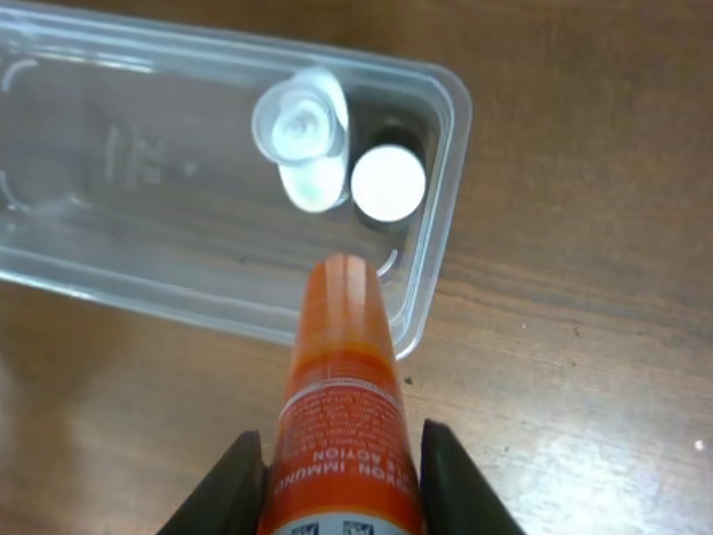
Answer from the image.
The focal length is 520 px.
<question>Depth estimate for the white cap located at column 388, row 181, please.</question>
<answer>217 mm.</answer>
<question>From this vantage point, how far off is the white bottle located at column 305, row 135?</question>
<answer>184 mm.</answer>
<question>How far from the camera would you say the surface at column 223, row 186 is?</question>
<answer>335 mm.</answer>
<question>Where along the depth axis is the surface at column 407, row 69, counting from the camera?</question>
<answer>310 mm.</answer>
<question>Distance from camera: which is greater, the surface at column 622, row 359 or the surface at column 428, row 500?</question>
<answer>The surface at column 622, row 359.</answer>
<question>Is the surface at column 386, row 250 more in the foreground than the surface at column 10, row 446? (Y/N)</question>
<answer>Y.</answer>
